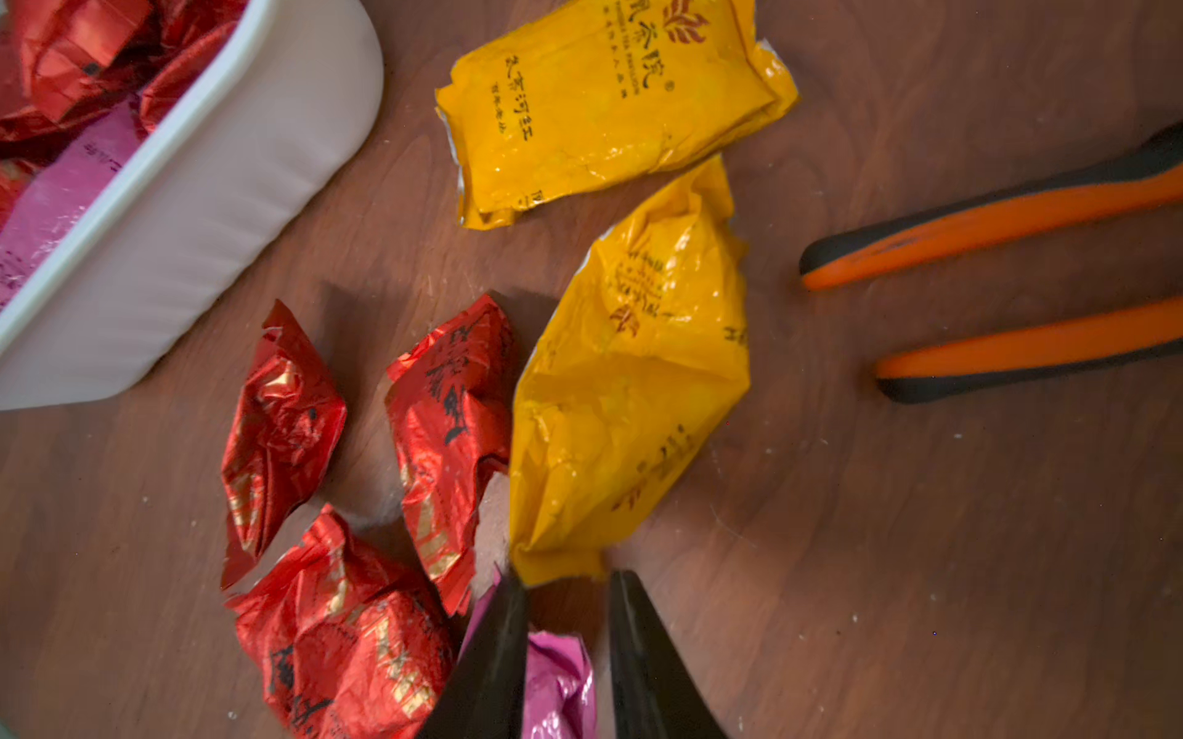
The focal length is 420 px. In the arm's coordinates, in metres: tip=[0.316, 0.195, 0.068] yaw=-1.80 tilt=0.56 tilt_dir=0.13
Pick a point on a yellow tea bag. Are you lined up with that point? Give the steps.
Yellow tea bag: at (618, 88)
Where the gripper would land: (609, 522)
Error right in the image ≈ 0.007 m
Error up in the image ≈ 0.127 m
Image right, in the arm's axes = (cos(yaw), sin(yaw)) = (cos(-1.80), sin(-1.80)) = (-0.227, -0.974)
Image up, in the arm's axes = (-sin(yaw), cos(yaw)) = (0.974, -0.227)
Move = error right · image right + error up · image up = 0.007 · (-0.227, -0.974) + 0.127 · (0.974, -0.227) = (0.122, -0.036) m
Target = tip + move = (0.316, 0.195) + (0.122, -0.036) = (0.438, 0.159) m
Length of the move = √(0.122² + (-0.036)²) = 0.127 m
Lined up (within 0.02 m)? 0.127 ≥ 0.02, so no
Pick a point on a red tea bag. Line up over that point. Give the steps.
Red tea bag: at (289, 417)
Where the gripper would land: (609, 522)
Error right in the image ≈ -0.117 m
Error up in the image ≈ 0.034 m
Image right, in the arm's axes = (cos(yaw), sin(yaw)) = (cos(-1.80), sin(-1.80)) = (-0.227, -0.974)
Image up, in the arm's axes = (-sin(yaw), cos(yaw)) = (0.974, -0.227)
Move = error right · image right + error up · image up = -0.117 · (-0.227, -0.974) + 0.034 · (0.974, -0.227) = (0.060, 0.106) m
Target = tip + move = (0.316, 0.195) + (0.060, 0.106) = (0.376, 0.301) m
Length of the move = √(0.060² + 0.106²) = 0.122 m
Already lined up (within 0.02 m)? 0.122 ≥ 0.02, so no
